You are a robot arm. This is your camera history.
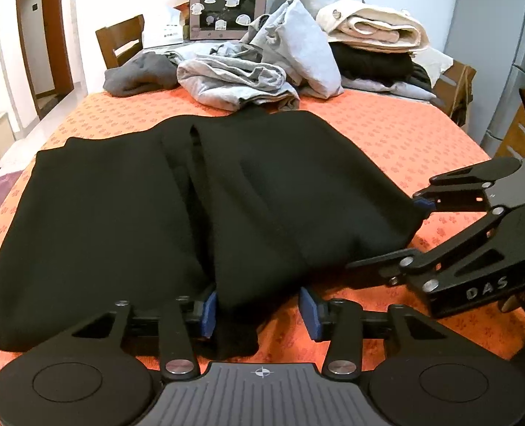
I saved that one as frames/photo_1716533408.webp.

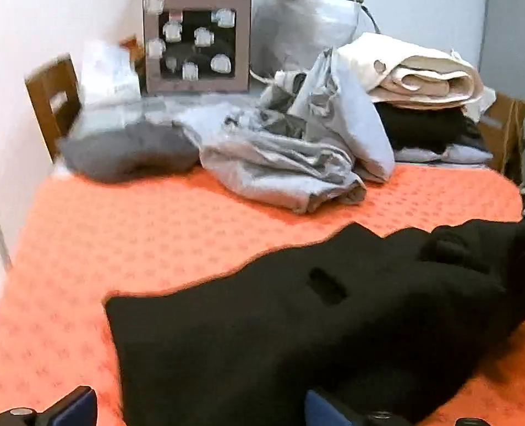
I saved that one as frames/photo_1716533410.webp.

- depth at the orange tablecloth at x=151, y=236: 41 centimeters.
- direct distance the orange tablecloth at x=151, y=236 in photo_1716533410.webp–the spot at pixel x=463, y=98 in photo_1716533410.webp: 58 centimeters.
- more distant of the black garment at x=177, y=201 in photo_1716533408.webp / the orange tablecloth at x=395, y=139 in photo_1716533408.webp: The orange tablecloth.
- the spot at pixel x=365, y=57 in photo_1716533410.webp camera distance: 64 centimeters.
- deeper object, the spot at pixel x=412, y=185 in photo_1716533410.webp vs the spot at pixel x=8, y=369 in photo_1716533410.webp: The spot at pixel x=412, y=185 in photo_1716533410.webp.
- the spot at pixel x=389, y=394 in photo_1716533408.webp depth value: 5 centimeters.
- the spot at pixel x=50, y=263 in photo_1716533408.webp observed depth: 15 centimeters.
